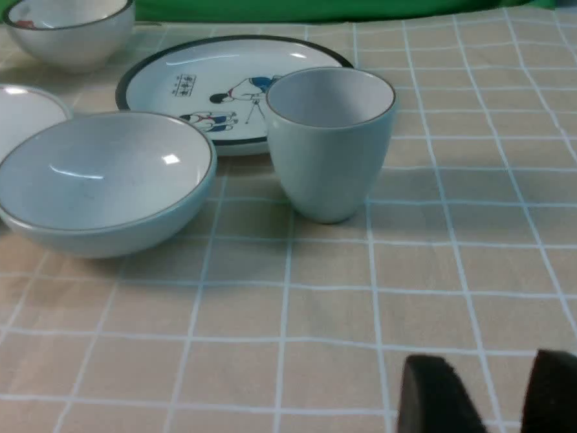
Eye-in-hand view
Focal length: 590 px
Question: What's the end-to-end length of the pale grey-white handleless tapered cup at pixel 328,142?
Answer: 9.6 cm.

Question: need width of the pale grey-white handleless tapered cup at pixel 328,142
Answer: 6.7 cm.

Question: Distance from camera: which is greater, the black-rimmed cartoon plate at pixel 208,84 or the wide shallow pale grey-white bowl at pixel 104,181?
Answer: The black-rimmed cartoon plate.

